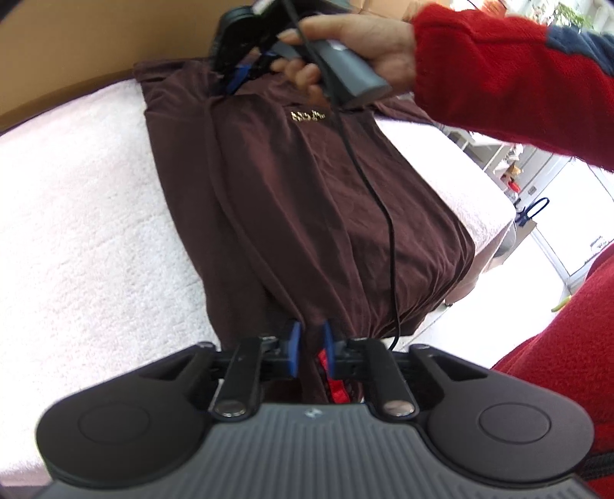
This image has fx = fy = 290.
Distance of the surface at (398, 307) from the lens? Roughly 21.5 cm
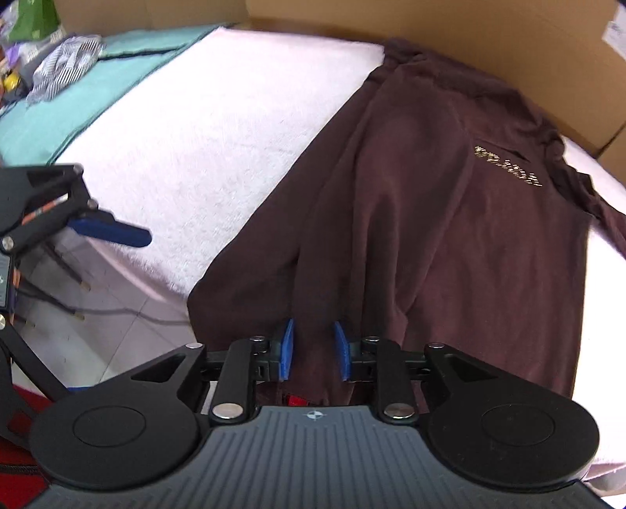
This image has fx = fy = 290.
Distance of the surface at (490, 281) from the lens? Roughly 17.9 cm
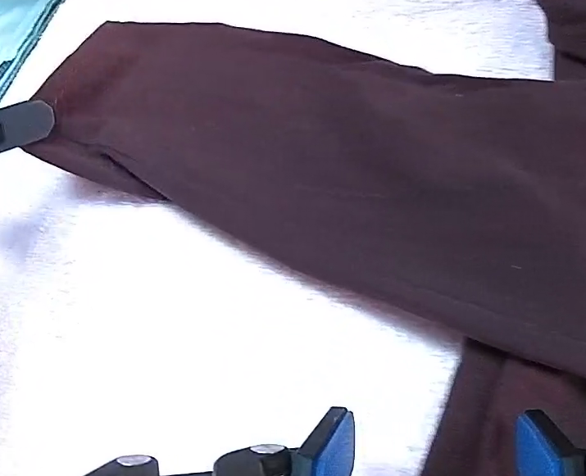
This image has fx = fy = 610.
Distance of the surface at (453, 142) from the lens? Roughly 19.6 cm
